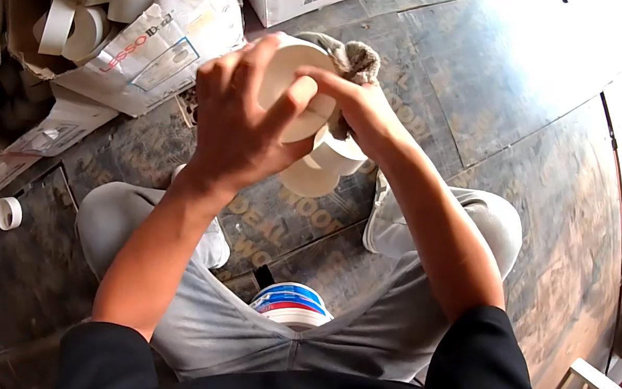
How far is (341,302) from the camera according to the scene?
855mm

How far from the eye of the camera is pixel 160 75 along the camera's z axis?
22.98 inches

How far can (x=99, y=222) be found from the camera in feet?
1.045

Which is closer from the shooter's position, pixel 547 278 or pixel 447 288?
pixel 447 288

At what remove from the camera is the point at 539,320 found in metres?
0.920

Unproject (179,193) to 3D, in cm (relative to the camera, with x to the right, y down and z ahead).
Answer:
(-13.1, -0.2, 30.2)

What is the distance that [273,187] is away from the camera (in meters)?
0.805

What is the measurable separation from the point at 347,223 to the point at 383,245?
0.158 m

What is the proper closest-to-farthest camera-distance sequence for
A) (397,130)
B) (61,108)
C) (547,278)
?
1. (397,130)
2. (61,108)
3. (547,278)

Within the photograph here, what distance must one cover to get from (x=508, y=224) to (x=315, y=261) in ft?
1.805

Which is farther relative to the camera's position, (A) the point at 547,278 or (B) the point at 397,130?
(A) the point at 547,278

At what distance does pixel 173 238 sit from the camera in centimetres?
29.6

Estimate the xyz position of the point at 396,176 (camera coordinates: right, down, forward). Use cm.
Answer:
(9.2, -1.9, 33.7)

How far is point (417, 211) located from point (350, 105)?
13.5 centimetres

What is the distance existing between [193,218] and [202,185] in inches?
1.40

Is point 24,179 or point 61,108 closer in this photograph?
point 61,108

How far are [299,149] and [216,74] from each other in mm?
124

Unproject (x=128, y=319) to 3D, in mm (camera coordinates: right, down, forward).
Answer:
(-194, 136, 285)

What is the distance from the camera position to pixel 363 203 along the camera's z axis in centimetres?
83.6

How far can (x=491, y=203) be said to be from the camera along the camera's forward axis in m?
0.385

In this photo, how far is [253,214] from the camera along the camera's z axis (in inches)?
31.97

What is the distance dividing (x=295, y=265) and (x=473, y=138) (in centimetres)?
63.7

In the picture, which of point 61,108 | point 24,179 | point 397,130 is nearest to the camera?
point 397,130
